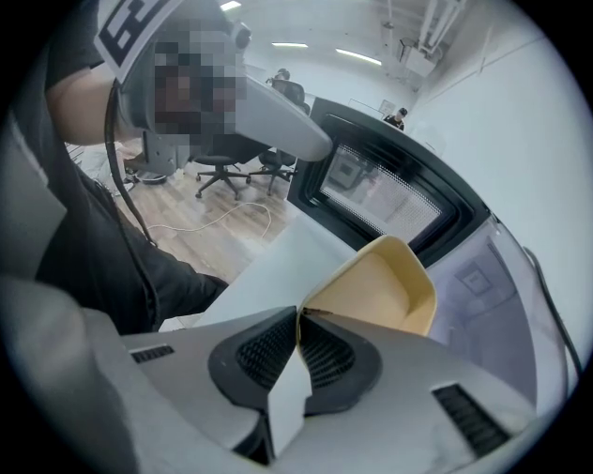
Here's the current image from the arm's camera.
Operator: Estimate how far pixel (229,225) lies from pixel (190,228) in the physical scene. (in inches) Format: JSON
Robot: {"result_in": 15.0}
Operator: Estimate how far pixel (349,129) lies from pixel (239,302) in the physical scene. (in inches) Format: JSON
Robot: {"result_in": 13.3}
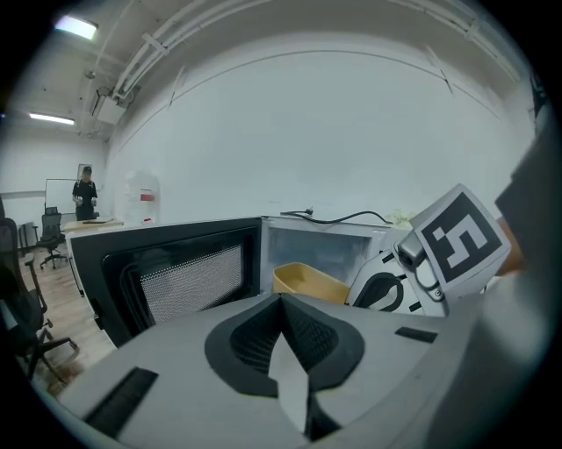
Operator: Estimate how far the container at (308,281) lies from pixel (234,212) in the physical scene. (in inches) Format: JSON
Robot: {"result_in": 25.2}
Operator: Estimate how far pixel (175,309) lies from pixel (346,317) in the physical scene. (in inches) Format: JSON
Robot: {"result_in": 10.2}
